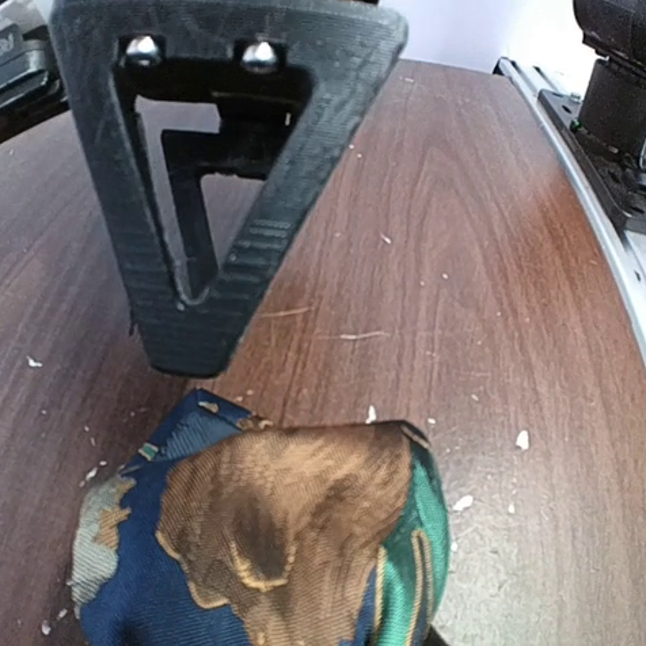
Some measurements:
### To point my fingers straight at the patterned cloth located at column 250, row 531, up or down in my image?
up

### Quick one: depth of the patterned cloth located at column 250, row 531 (inches)? Digits only.
2.3

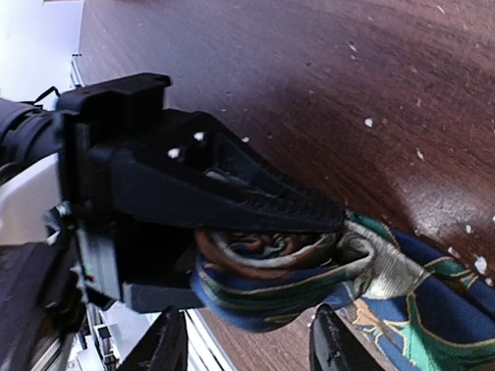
### Quick one: depth of the patterned cloth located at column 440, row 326 (inches)? Digits only.
3.3

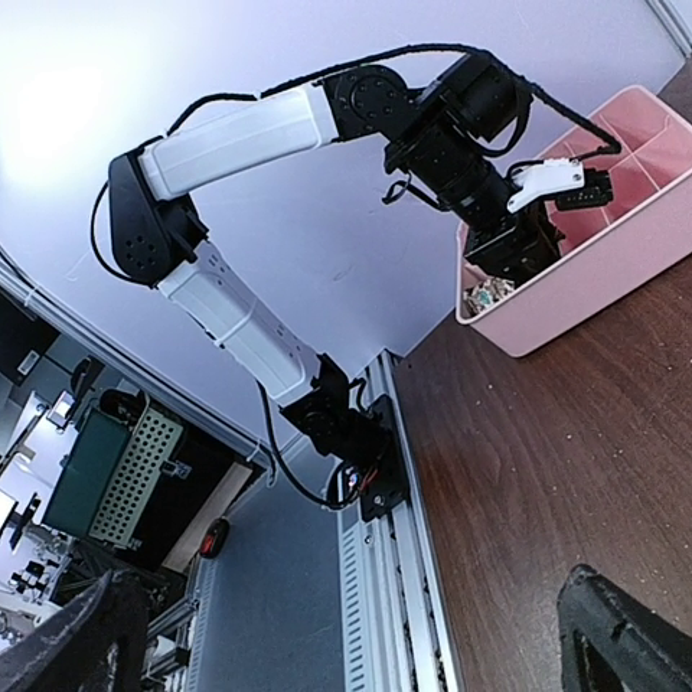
### Quick one: depth of the pink compartment tray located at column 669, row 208 (inches)? Digits only.
13.5

